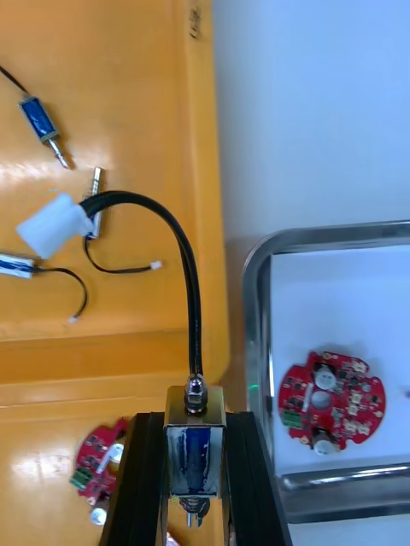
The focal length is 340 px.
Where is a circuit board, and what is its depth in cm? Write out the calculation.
Location: (326, 403)
Endpoints: (278, 402), (385, 402)
Apparent span = 385 - 278 = 107 px
Real span ~ 9.0 cm
Depth = focal length * real span / apparent span = 340 * 9.0 / 107 = 28.6 cm
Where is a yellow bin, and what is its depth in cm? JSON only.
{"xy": [143, 95], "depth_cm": 25.1}
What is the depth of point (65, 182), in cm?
26.0
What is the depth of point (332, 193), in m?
0.272
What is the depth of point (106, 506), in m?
0.288
